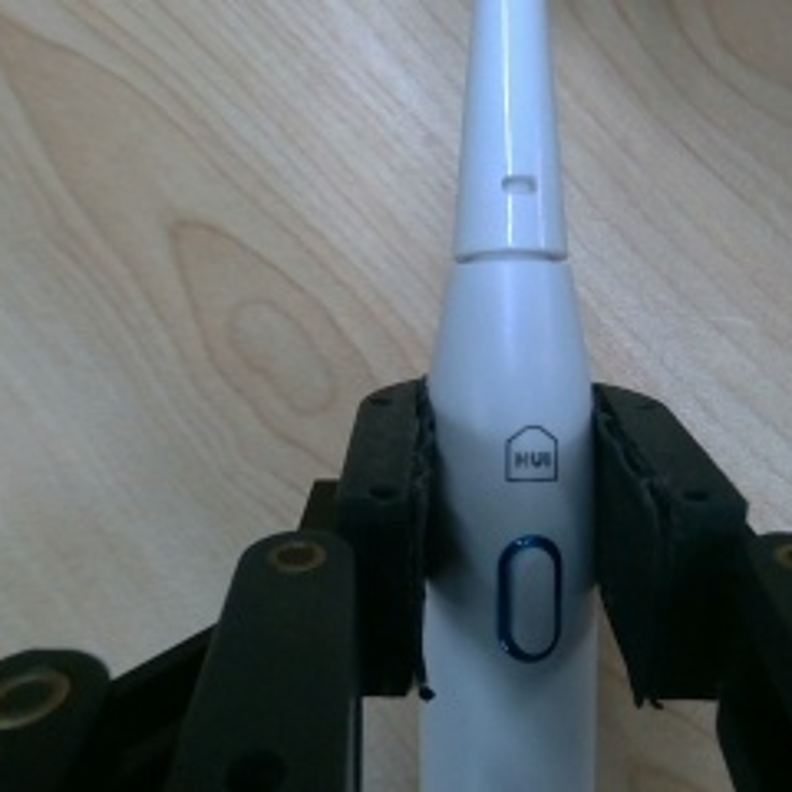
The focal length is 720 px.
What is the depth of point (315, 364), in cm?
13.0
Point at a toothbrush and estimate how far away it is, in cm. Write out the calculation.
Location: (509, 602)
Edge pixels: (430, 396), (589, 396)
Apparent span = 589 − 430 = 159 px
Physical span ≈ 2.0 cm
Distance from the camera = focal length × physical span ÷ apparent span = 720 × 2.0 ÷ 159 = 9.1 cm
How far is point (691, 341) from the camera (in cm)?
12.3
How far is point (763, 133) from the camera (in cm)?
12.3
